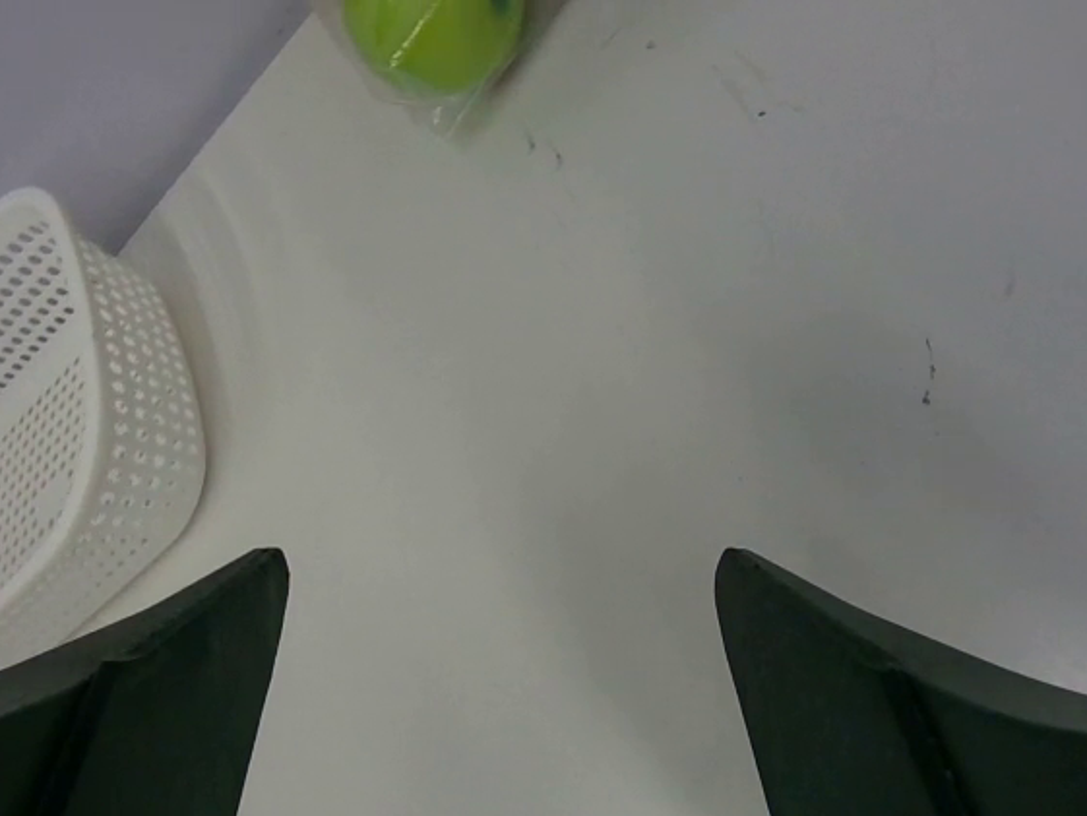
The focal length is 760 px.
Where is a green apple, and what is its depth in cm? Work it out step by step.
Position in the image: (425, 43)
Endpoints: (357, 45), (516, 45)
Span in pixels = 516 - 357 = 159 px
True span ≈ 7.3 cm
Distance = focal length * true span / span in pixels = 760 * 7.3 / 159 = 34.9 cm
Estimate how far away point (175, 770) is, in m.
0.10
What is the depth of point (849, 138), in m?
0.28
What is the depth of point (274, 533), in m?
0.40
